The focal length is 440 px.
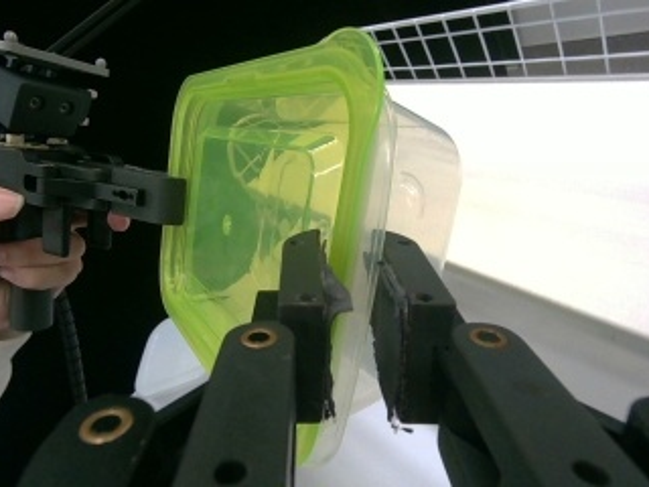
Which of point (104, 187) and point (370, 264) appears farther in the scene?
point (104, 187)

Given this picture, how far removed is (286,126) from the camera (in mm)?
172

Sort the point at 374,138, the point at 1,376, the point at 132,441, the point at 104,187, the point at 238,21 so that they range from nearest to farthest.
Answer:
1. the point at 132,441
2. the point at 374,138
3. the point at 104,187
4. the point at 1,376
5. the point at 238,21

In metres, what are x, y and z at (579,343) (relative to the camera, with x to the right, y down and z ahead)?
(0.189, 0.075, 0.333)

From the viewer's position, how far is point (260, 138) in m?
0.18

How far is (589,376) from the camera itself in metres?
0.32

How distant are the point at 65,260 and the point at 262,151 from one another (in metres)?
0.16

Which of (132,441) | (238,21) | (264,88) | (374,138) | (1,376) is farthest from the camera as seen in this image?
(238,21)

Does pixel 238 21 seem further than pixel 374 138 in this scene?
Yes

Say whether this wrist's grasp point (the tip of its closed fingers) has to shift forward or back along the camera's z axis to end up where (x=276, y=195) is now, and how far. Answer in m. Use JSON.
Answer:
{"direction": "forward", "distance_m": 0.069}

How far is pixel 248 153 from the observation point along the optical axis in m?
0.19

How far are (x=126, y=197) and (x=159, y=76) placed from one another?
105.9 centimetres

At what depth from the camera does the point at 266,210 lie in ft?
0.61

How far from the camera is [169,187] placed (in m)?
0.22

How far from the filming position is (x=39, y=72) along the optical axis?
0.24 meters

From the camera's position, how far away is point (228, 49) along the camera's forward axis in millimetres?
1213

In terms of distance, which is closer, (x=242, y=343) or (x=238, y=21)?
(x=242, y=343)

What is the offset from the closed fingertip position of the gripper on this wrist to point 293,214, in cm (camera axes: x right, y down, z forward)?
(-1.8, -1.8, 6.4)

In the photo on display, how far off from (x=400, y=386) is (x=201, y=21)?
1277 millimetres

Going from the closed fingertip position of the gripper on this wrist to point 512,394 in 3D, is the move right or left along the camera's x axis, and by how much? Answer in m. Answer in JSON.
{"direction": "right", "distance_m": 0.019}

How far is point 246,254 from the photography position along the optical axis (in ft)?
0.65

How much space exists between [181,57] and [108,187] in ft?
3.52

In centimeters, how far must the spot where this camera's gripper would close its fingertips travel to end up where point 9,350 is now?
28.7

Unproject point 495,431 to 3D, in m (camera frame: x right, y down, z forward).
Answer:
(0.020, 0.022, 0.053)

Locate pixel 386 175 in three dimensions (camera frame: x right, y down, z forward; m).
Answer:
(0.013, -0.014, 0.094)

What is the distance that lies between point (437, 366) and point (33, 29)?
1238 mm

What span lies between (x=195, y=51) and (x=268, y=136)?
1.14 m
